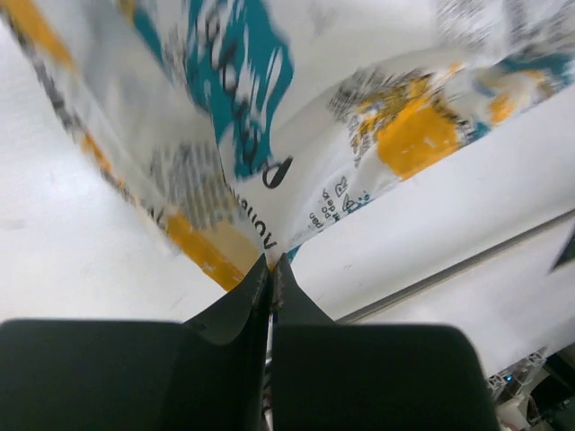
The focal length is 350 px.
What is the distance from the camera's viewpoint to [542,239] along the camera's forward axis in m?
0.470

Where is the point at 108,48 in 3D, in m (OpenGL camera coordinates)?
(-0.085, 0.082, -0.167)

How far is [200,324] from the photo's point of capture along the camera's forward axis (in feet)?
0.242

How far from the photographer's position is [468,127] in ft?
0.798

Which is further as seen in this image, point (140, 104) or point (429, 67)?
point (429, 67)

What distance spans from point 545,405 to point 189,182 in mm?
1280

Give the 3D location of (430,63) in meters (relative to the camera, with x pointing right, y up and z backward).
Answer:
(0.097, 0.105, -0.237)

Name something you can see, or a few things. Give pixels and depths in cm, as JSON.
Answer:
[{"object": "shorts", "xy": [269, 135], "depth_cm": 22.5}]

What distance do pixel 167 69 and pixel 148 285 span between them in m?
0.156

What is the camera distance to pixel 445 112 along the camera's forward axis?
0.243 m

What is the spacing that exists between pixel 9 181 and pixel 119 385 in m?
0.207

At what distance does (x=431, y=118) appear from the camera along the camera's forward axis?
0.243 meters

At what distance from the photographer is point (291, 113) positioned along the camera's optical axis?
224 millimetres

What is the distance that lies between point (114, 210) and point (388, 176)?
0.599 ft

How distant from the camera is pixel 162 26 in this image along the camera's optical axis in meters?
0.170

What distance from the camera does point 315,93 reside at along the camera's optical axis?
0.223 metres

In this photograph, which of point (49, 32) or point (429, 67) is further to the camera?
point (429, 67)
